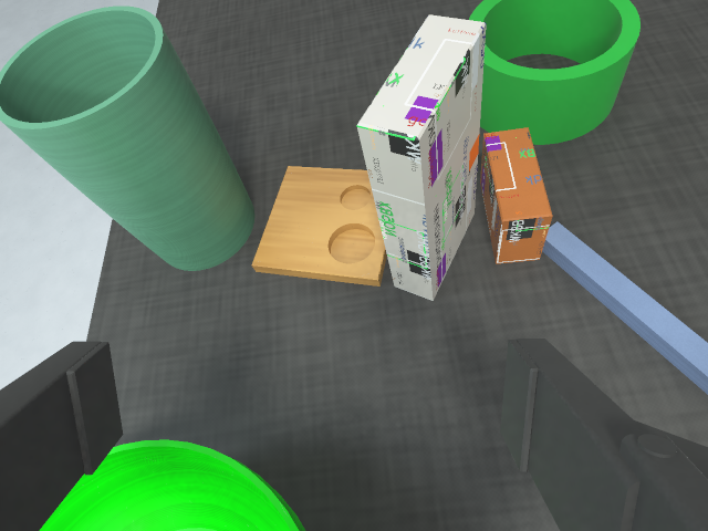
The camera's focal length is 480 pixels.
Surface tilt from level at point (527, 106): 90 deg
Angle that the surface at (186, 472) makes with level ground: 56 deg
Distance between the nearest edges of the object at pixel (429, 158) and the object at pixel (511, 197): 0.6cm
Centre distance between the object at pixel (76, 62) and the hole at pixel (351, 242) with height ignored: 10.2cm
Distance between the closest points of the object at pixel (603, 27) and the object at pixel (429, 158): 6.0cm
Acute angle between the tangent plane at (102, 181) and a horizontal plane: 88 deg
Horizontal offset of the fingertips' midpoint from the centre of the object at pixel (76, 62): 18.4cm
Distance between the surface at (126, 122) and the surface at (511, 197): 17.3cm
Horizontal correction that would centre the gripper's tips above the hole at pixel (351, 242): 11.8cm
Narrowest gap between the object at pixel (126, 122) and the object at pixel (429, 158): 9.4cm
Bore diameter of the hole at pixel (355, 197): 1.9cm
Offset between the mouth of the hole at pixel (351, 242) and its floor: 0.6cm
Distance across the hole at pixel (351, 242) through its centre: 2.7cm
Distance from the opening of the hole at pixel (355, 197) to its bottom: 0.4cm
